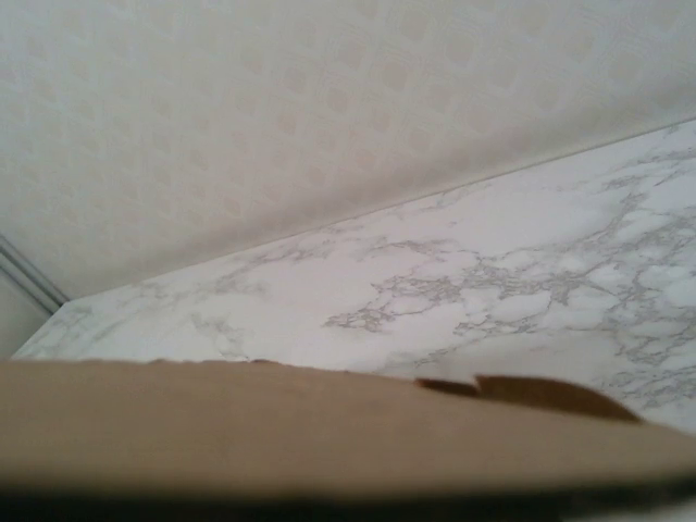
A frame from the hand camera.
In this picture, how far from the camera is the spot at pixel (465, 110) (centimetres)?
About 42.6 cm.
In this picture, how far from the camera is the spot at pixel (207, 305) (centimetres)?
About 48.5 cm.
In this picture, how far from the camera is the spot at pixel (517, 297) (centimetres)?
About 29.5 cm.
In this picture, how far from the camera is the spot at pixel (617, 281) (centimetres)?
About 26.9 cm.
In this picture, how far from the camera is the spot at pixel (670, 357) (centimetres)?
About 21.9 cm.
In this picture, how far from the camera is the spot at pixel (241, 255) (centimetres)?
About 55.1 cm.
